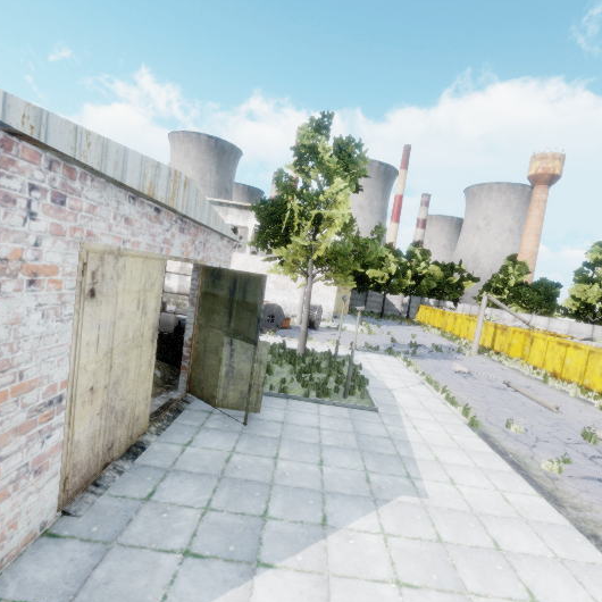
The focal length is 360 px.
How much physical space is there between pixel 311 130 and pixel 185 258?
35.9ft

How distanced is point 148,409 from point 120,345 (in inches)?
89.5

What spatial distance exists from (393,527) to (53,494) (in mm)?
5342

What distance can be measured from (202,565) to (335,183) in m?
14.8

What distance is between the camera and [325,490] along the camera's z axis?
6965 millimetres

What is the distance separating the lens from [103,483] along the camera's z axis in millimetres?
6239

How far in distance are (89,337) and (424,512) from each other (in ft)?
21.6

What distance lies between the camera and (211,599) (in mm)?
4328

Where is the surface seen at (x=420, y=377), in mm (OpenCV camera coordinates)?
(5790, 3712, 17142)

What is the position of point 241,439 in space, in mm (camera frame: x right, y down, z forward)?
(-1414, 3333, 8647)

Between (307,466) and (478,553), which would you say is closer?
(478,553)

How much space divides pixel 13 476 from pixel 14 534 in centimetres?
82

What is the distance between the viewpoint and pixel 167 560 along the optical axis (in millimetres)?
4825

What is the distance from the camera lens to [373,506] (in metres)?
6.65

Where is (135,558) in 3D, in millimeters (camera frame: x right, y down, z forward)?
(-2206, 3459, 4801)

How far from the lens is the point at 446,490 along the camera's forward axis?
24.8 feet

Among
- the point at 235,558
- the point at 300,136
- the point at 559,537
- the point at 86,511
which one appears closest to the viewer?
the point at 235,558

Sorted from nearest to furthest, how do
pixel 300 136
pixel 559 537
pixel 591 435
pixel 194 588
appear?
pixel 194 588 → pixel 559 537 → pixel 591 435 → pixel 300 136

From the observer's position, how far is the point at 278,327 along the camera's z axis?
2450 centimetres

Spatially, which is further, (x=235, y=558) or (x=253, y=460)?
(x=253, y=460)

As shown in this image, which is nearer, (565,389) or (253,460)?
(253,460)

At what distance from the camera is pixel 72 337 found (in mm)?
5140

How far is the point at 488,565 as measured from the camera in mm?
5484
